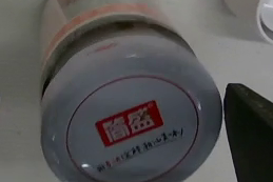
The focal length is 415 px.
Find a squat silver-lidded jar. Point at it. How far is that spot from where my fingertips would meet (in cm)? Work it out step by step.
Where the fingertips would meet: pixel (107, 91), depth ~ 14.9 cm
Squat silver-lidded jar: pixel (131, 115), depth ~ 12.6 cm
Forward = object depth - fingertip depth = 12.6 - 14.9 = -2.3 cm
Right of the fingertips ~ 0.8 cm
Down from the fingertips ~ 0.5 cm
Straight-line distance = sqrt(forward**2 + right**2 + down**2) = sqrt((-2.3)**2 + 0.8**2 + 0.5**2) = 2.5 cm
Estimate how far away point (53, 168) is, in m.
0.132
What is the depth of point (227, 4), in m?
0.229
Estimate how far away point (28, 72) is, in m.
0.225
